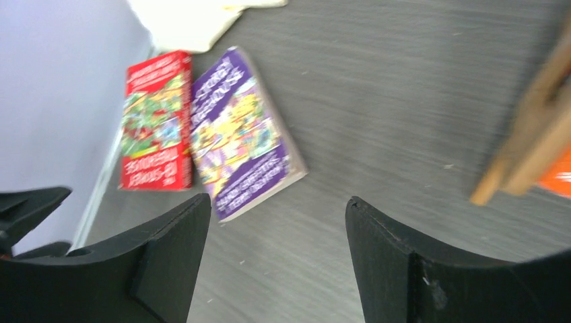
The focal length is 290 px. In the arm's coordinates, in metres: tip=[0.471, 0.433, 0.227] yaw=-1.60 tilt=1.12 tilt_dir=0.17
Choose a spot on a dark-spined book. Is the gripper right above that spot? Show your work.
Dark-spined book: pixel (248, 161)
Going straight down, the gripper lands at: (346, 215)
Error right in the picture ≈ -0.113 m
Error up in the picture ≈ 0.068 m
Picture right, in the arm's axes = (cos(yaw), sin(yaw)) = (cos(-1.60), sin(-1.60)) = (-0.029, -1.000)
Picture up, in the arm's axes = (-sin(yaw), cos(yaw)) = (1.000, -0.029)
Move = error right · picture right + error up · picture up = -0.113 · (-0.029, -1.000) + 0.068 · (1.000, -0.029) = (0.071, 0.111) m
New position = tip + move = (0.471, 0.433) + (0.071, 0.111) = (0.542, 0.544) m
Length of the move = √(0.071² + 0.111²) = 0.132 m
Lined up (within 0.02 m)? 0.132 ≥ 0.02, so no
